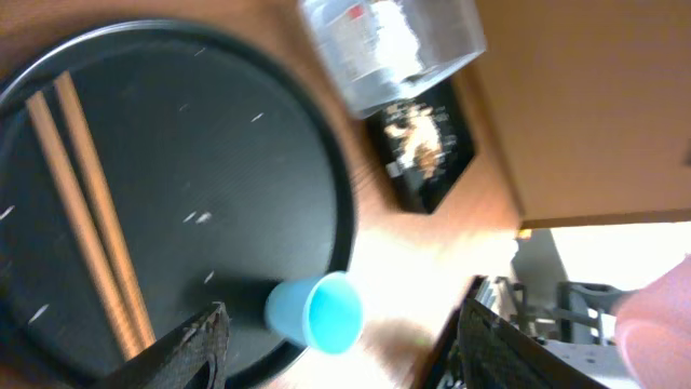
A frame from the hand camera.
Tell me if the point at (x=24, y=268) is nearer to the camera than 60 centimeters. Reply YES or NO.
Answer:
YES
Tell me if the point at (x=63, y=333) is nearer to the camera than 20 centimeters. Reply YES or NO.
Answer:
NO
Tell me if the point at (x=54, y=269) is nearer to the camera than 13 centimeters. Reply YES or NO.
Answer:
NO
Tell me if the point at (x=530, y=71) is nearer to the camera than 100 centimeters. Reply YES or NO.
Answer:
YES
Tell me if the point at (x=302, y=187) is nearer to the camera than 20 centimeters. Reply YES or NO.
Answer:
NO
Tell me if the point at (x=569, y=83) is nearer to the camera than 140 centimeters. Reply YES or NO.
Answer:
YES
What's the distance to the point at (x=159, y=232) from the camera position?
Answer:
31.0 centimeters
